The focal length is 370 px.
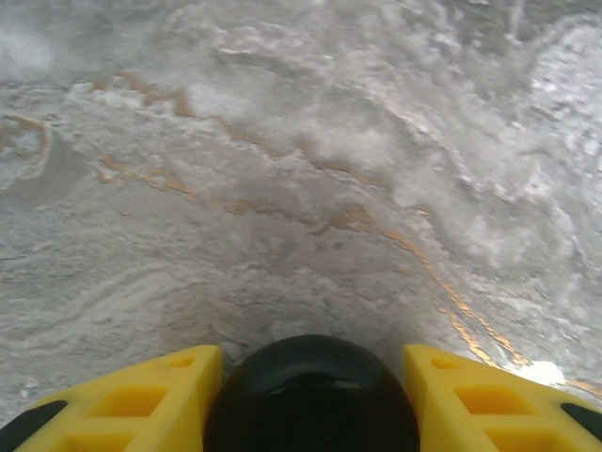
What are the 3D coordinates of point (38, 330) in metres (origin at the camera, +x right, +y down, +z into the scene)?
(-0.068, 0.027, 0.095)

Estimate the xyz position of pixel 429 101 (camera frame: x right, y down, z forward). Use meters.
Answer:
(0.034, -0.032, 0.095)

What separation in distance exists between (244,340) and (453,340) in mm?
56

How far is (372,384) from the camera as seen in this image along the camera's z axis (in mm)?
72

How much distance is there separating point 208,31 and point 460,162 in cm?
7.2

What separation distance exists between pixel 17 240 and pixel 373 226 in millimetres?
92

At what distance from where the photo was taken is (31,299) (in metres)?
0.095

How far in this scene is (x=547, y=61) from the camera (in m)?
0.095

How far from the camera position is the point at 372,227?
96 mm

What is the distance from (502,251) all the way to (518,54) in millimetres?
51

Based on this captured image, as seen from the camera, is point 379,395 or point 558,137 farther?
point 558,137

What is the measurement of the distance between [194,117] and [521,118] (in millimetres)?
85

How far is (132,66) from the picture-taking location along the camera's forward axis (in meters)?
0.092

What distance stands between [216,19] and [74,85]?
3.9cm

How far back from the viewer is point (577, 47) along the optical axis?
3.73 inches

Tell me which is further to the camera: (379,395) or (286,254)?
(286,254)

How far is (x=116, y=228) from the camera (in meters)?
0.094

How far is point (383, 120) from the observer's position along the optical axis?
0.095 metres

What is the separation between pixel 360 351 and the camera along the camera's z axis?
0.077m

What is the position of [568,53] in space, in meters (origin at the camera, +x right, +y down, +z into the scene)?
(0.070, -0.045, 0.095)
